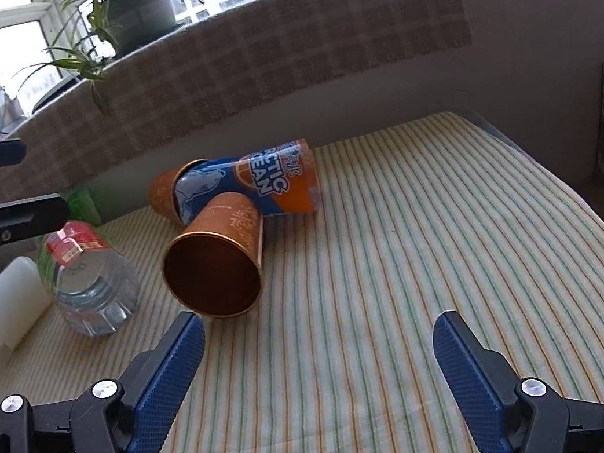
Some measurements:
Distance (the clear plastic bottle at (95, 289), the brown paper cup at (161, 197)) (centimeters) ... 11.8
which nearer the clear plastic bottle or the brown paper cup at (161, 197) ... clear plastic bottle
